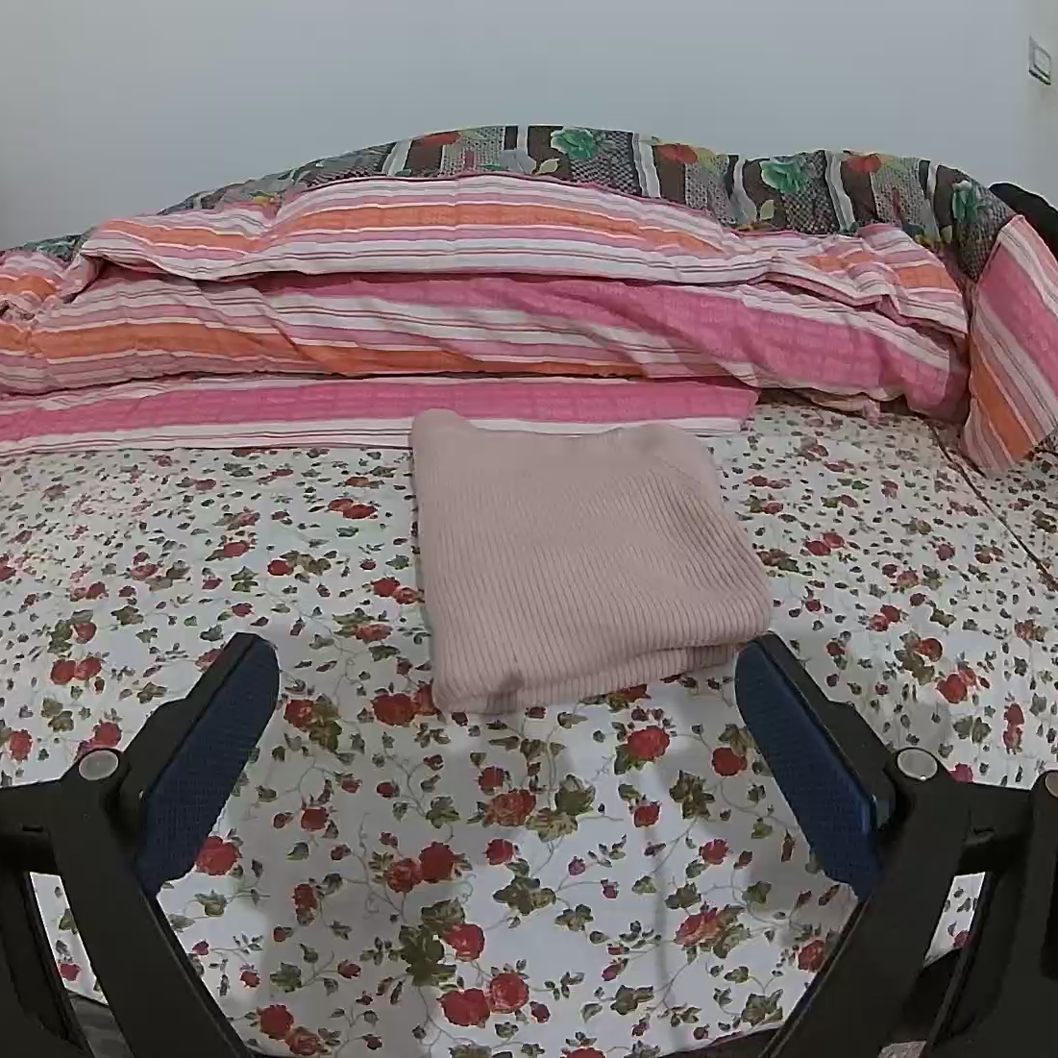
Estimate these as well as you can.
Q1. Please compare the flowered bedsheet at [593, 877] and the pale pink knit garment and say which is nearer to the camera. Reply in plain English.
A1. Between the pale pink knit garment and the flowered bedsheet at [593, 877], the nearer to the camera turns out to be the flowered bedsheet.

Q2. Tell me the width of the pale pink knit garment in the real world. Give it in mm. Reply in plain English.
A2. The physical width of the pale pink knit garment comes out to 202mm.

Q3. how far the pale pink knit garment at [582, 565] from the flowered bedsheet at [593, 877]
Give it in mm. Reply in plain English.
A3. The distance from the pale pink knit garment at [582, 565] to the flowered bedsheet at [593, 877] is 178mm.

